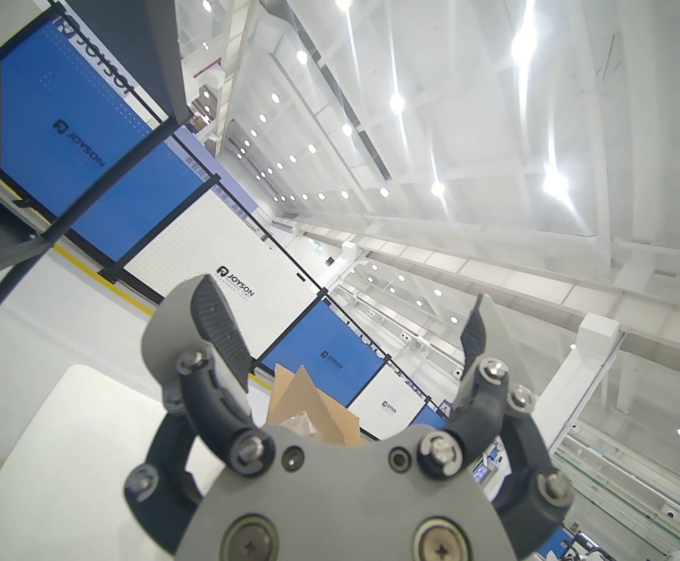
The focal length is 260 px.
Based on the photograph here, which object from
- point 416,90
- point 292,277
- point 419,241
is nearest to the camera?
point 292,277

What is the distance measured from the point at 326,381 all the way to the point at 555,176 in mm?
7407

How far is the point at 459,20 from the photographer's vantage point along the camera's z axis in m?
5.03

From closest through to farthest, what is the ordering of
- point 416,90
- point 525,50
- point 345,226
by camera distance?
point 525,50, point 416,90, point 345,226

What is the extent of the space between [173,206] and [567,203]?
338.11 inches

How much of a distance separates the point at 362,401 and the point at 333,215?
1195.1cm

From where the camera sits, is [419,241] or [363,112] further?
[419,241]

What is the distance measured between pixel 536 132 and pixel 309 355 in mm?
7207

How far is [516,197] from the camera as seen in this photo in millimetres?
7314

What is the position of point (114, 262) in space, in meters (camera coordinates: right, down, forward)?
(-1.847, -0.144, 1.921)

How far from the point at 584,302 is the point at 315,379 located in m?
7.83

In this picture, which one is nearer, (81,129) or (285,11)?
(81,129)

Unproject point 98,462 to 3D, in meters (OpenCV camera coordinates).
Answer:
(-0.350, 0.255, 0.322)

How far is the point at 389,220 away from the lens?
38.153 ft

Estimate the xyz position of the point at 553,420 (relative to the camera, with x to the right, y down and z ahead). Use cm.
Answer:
(483.2, 330.1, 563.6)

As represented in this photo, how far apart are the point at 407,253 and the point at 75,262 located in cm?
1079.5

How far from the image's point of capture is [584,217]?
6375 mm

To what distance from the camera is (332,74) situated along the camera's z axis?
8.38m

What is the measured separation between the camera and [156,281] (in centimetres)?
208.5

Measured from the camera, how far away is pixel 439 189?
8917 millimetres

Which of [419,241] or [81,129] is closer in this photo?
[81,129]

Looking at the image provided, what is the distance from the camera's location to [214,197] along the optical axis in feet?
6.93

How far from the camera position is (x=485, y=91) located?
5.83 m
